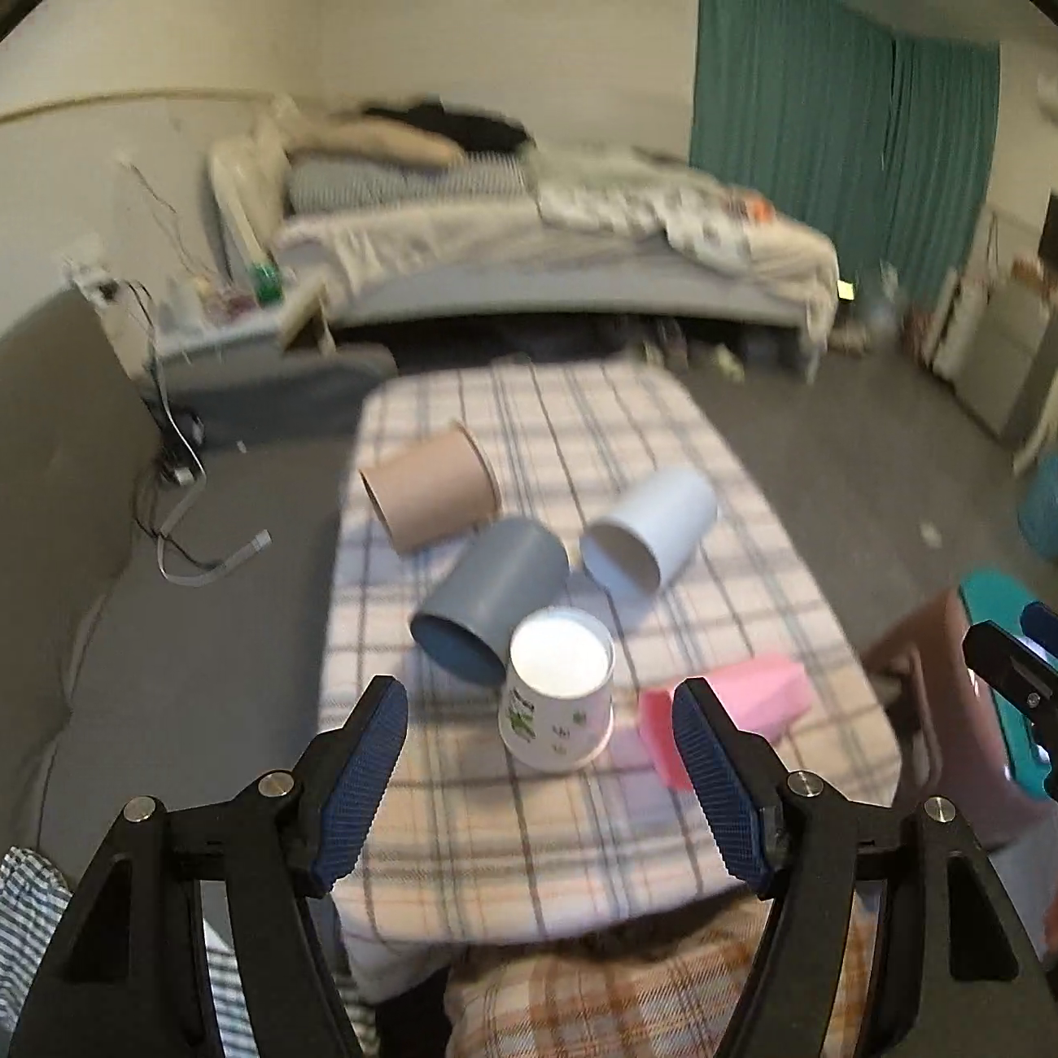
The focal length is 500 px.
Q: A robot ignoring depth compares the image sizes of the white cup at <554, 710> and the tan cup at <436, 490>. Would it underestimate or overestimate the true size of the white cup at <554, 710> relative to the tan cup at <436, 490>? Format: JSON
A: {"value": "overestimate"}
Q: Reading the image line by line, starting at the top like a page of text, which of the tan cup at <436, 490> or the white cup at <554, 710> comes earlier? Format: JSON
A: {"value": "the tan cup"}
